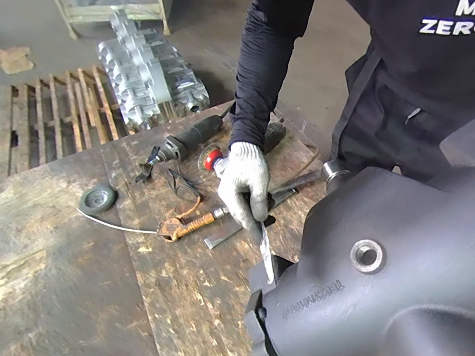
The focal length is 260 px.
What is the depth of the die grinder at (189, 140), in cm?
78.2
